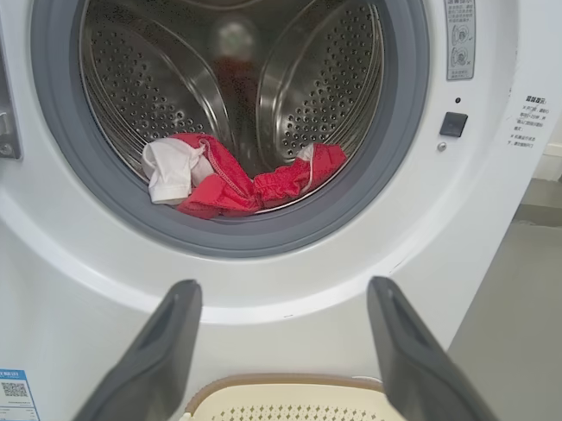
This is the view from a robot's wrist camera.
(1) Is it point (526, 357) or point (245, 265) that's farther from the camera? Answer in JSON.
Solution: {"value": "point (526, 357)"}
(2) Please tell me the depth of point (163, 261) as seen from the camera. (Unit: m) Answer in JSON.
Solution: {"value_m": 0.442}
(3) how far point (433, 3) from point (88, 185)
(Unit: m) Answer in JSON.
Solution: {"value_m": 0.340}
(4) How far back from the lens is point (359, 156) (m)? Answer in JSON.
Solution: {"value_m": 0.450}
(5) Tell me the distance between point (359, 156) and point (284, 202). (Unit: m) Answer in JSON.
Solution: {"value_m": 0.106}
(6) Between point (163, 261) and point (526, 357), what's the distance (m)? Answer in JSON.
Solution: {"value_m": 0.766}
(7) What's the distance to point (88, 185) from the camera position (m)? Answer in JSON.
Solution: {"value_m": 0.396}
